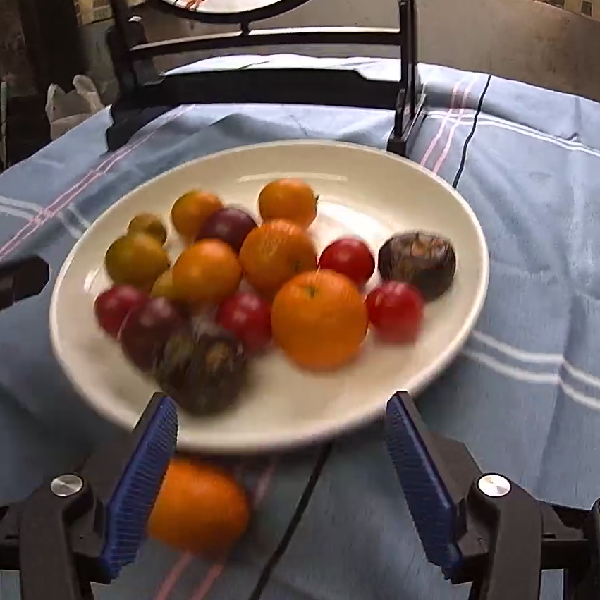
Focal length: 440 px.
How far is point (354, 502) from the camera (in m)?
0.162
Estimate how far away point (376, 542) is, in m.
0.147
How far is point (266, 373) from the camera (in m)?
0.211
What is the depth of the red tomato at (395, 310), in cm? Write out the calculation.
Real size ≈ 3.0 cm
Edge pixels: (395, 282), (395, 344)
Size in the image = 344 - 282 = 62 px
Distance = focal length × real size / size in the image = 440 × 3.0 / 62 = 21.3 cm
